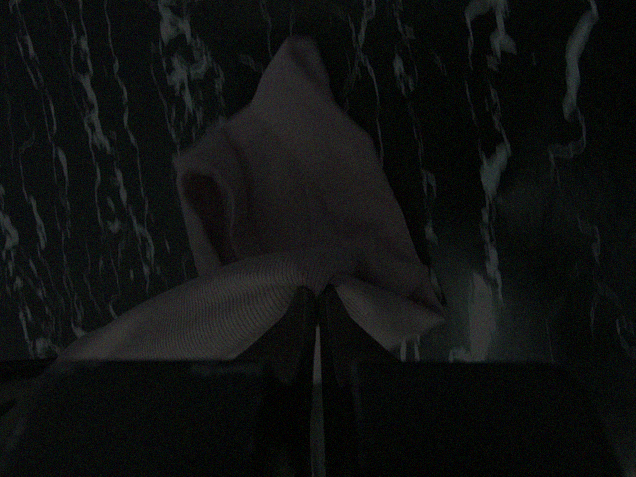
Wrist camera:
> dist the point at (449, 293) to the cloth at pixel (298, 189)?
12 centimeters
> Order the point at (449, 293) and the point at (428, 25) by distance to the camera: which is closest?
the point at (428, 25)
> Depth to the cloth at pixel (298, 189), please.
27 centimeters
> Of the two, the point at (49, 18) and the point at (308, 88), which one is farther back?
the point at (49, 18)
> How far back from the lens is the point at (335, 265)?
14 centimeters
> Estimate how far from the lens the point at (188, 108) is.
29 centimeters
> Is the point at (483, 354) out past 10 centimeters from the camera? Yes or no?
yes
